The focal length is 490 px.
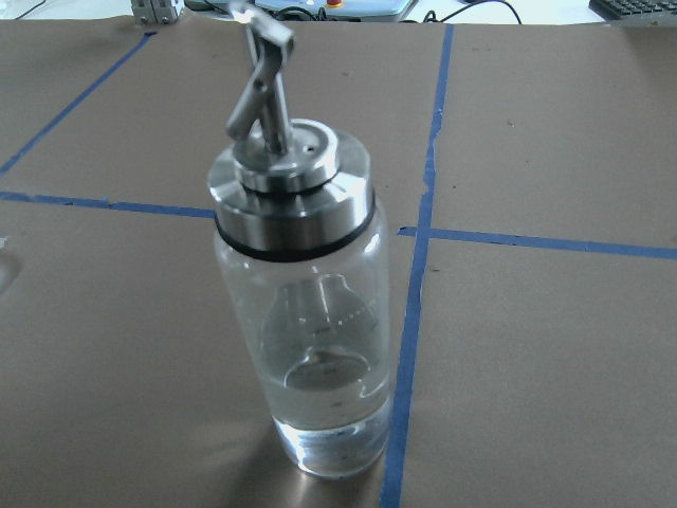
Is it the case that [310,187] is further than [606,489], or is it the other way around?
[606,489]

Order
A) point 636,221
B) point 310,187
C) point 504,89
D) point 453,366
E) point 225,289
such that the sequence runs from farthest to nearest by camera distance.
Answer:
1. point 504,89
2. point 636,221
3. point 225,289
4. point 453,366
5. point 310,187

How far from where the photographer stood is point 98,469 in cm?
25.5

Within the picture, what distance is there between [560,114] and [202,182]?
34.2cm

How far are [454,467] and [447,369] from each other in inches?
2.19

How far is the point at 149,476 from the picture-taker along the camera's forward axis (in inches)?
9.88

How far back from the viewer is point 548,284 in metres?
0.324

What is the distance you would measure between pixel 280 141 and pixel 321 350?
2.96 inches

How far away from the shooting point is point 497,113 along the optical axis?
0.479 metres

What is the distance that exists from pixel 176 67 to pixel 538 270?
487 millimetres

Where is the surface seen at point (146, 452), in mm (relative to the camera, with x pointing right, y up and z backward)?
(-103, -106, -260)

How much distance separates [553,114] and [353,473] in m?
0.387

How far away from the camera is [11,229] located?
398 mm

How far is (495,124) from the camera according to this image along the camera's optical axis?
46.5 centimetres

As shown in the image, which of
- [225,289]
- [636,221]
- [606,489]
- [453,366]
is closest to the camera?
[606,489]

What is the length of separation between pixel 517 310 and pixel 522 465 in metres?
0.099

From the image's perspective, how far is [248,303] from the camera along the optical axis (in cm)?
16.1

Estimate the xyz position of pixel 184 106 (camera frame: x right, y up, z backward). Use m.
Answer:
(-0.167, 0.157, -0.526)

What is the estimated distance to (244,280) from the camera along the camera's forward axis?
0.155 m

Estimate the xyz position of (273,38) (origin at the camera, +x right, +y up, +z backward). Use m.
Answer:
(-0.016, 0.052, -0.120)

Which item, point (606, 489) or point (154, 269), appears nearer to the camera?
point (606, 489)

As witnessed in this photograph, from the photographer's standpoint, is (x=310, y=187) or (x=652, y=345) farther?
(x=652, y=345)

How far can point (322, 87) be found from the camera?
0.537 meters
